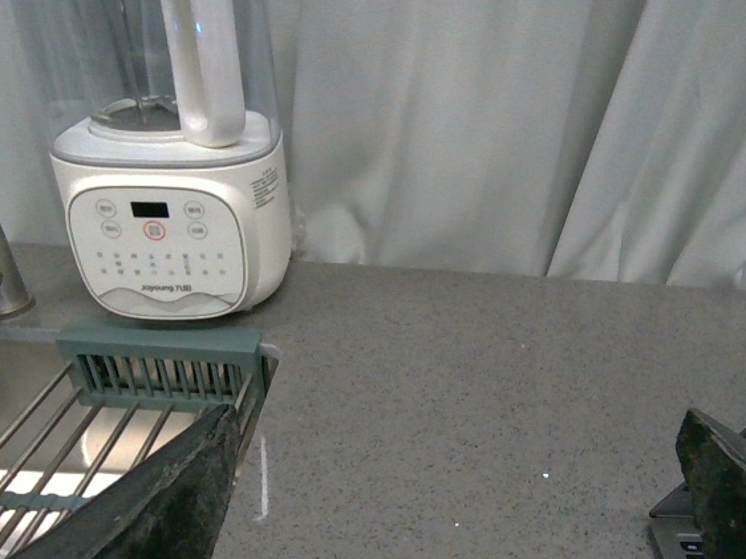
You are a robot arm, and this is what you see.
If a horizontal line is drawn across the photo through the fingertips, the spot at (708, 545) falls below it.
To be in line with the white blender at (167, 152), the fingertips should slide 215 millimeters left.
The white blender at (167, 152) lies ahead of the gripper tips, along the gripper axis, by 392 millimeters.
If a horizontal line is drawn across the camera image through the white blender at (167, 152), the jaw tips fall below it.
